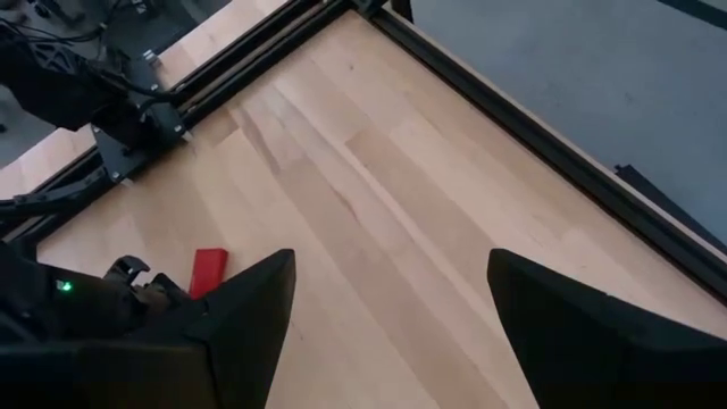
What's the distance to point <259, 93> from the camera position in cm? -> ~53.3 cm
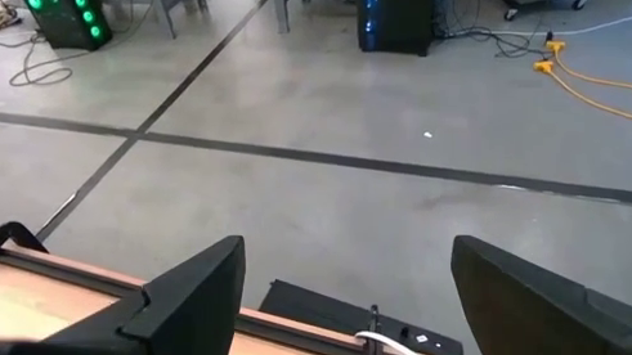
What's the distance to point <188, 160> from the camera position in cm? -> ~221.3 cm
